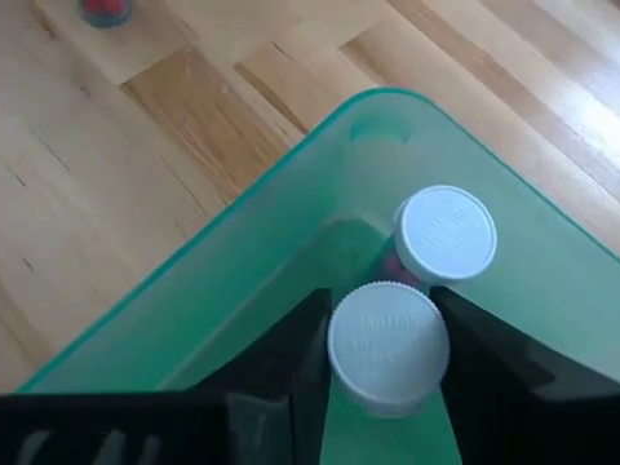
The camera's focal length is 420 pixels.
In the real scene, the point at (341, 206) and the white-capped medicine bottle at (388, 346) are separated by 3.6 inches, point to point.
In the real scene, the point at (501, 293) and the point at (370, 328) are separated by 3.9 inches, point to point.
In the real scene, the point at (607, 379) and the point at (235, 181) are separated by 5.6 inches, point to point.
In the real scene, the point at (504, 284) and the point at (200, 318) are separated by 4.7 inches, point to point.
